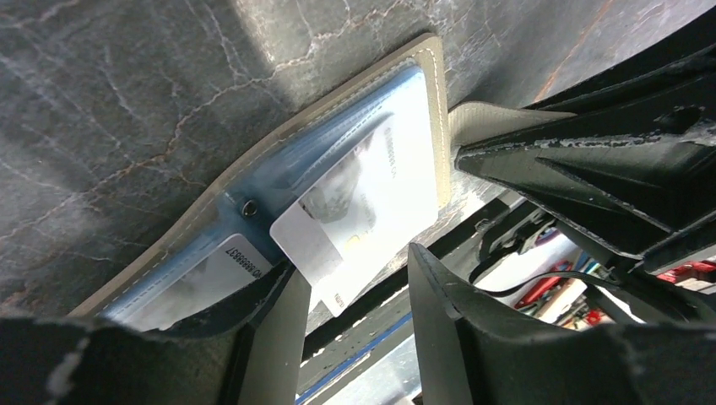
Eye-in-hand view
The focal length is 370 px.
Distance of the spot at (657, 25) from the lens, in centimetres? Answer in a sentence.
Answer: Looking through the camera, the spot at (657, 25) is about 20.7 cm away.
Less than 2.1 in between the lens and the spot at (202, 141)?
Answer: No
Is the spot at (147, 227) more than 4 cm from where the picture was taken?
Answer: Yes
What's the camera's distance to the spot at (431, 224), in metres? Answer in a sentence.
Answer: From the viewpoint of this photo, the spot at (431, 224) is 0.192 m away.
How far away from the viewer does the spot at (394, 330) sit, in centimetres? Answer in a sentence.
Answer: From the lens, the spot at (394, 330) is about 31.0 cm away.
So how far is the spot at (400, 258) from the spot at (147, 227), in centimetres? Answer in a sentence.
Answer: The actual distance between the spot at (400, 258) and the spot at (147, 227) is close to 14.8 cm.
